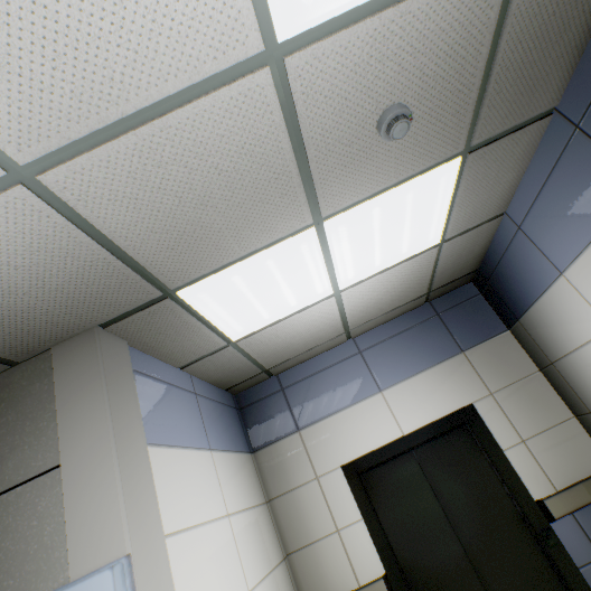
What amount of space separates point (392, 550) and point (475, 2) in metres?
4.02

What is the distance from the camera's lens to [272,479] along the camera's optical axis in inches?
148

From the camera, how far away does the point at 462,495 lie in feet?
11.2

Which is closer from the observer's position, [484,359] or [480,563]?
[480,563]

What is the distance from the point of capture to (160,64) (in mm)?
1194

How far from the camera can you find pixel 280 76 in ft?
4.55

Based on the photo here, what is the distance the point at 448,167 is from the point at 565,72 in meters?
0.73

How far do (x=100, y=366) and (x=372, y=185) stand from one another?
6.13ft

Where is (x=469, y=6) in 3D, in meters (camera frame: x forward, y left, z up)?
(1.42, -0.69, 1.15)

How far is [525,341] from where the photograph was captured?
364 centimetres

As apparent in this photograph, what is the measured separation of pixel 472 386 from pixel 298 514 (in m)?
2.22

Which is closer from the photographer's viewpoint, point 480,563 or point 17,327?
point 17,327

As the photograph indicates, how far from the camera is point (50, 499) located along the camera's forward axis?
182 cm

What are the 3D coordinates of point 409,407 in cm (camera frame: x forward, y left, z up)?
(375, -121, -120)

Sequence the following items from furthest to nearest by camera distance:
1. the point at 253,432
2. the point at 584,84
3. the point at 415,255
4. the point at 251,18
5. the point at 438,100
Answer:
the point at 253,432, the point at 415,255, the point at 584,84, the point at 438,100, the point at 251,18

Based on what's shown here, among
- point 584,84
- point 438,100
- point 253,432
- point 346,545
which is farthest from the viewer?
point 253,432

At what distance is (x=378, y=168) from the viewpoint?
78.3 inches

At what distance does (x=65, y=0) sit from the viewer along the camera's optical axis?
3.26 ft

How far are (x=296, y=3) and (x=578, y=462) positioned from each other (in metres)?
4.17

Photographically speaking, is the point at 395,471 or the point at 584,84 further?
the point at 395,471

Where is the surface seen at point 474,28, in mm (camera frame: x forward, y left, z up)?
(1509, -755, 1125)

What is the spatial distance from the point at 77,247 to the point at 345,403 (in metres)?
3.07

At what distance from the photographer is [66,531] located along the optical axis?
67.2 inches
